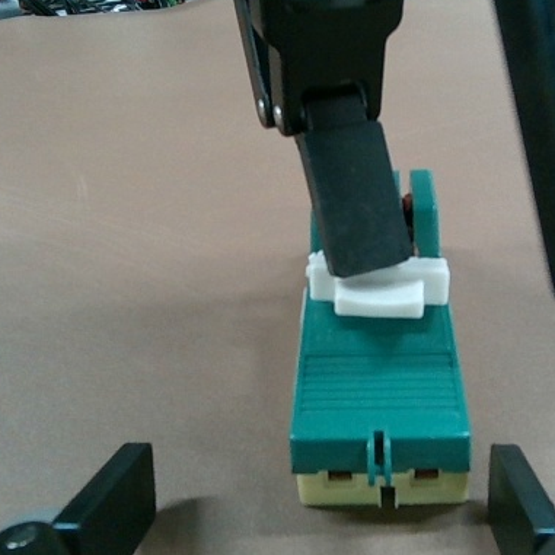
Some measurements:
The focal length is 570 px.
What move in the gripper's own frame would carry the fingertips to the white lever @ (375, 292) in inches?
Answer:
0.6 inches right, 2.2 inches up, 0.3 inches back
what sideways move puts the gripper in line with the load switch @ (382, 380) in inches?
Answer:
0.7 inches right
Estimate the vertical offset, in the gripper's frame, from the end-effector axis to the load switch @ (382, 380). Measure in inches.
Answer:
1.3 inches up
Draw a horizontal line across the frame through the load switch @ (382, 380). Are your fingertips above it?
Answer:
no
